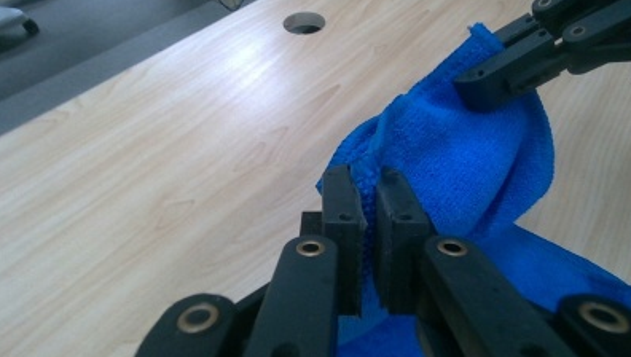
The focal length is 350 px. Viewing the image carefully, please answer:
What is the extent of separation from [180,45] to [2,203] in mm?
221

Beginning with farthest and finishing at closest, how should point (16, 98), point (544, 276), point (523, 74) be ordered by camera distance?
point (16, 98), point (544, 276), point (523, 74)

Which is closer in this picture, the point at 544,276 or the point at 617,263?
the point at 544,276

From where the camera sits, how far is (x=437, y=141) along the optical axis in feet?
0.401

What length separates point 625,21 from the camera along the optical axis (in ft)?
0.389

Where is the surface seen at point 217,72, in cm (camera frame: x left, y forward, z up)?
(9.9, 35.1, 10.8)

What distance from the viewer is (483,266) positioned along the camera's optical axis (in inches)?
2.35

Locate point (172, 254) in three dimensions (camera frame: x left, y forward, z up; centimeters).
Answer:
(9.6, 23.6, -5.1)

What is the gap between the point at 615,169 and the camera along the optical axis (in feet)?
0.856

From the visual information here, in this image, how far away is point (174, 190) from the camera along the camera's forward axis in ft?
0.877

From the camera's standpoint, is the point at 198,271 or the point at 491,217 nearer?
the point at 491,217

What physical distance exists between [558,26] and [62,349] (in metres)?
0.311

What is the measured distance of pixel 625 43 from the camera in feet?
0.392

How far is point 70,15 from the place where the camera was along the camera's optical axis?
1571mm

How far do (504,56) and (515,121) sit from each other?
3.2cm

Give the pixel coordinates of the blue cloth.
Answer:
(466, 160)

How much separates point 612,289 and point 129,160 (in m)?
0.345

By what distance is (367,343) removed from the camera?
176mm
